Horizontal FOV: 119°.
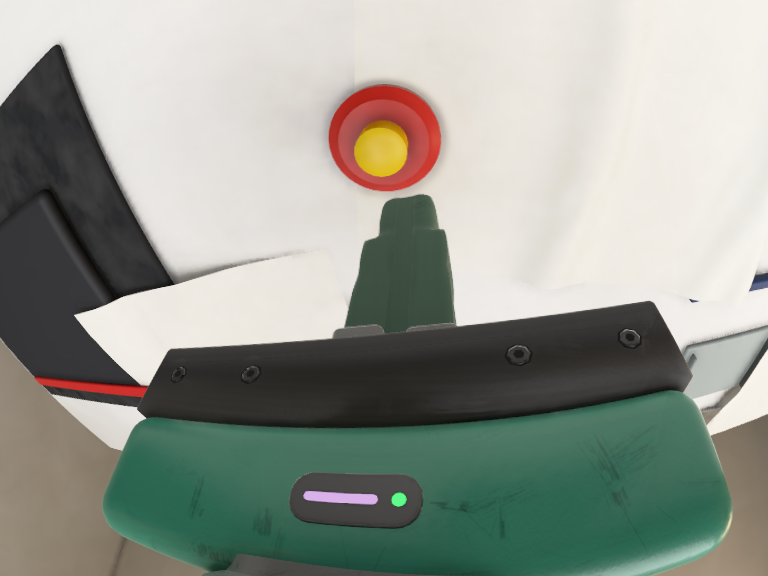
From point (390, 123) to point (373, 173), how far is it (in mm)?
29

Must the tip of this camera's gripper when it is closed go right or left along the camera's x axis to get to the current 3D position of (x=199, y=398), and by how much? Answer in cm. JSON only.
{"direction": "left", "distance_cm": 4.9}

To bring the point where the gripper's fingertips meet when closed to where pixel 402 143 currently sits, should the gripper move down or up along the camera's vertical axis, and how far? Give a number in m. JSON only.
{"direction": "up", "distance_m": 0.046}

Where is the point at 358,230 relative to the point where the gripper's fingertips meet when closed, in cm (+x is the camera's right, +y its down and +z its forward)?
(-2.9, -1.1, 10.3)

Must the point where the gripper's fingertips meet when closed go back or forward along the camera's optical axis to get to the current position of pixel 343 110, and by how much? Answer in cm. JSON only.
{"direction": "forward", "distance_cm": 4.0}

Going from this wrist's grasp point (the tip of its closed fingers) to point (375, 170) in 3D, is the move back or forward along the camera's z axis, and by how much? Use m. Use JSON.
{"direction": "forward", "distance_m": 0.040}

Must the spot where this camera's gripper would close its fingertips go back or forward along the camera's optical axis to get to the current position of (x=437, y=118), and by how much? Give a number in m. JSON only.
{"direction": "forward", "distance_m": 0.048}

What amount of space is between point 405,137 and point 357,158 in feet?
0.10

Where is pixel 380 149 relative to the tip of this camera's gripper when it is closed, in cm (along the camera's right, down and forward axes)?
(-1.3, -4.3, 3.2)

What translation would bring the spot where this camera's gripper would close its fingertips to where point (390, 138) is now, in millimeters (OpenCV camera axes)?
(-8, -47, 28)

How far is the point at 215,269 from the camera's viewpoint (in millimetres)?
286

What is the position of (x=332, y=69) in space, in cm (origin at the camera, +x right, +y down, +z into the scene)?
(-2.9, -12.4, 18.3)

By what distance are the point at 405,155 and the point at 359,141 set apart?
0.03 m

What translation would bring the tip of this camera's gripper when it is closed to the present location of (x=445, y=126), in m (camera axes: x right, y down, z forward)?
(0.025, -0.066, 0.051)

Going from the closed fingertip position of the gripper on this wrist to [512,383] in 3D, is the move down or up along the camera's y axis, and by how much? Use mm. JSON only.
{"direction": "down", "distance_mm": 44}

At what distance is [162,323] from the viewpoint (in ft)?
1.01

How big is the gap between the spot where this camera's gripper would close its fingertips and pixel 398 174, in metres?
0.07

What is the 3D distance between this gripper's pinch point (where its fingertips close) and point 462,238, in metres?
0.11

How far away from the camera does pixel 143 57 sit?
0.571ft

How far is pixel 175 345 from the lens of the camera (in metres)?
0.33
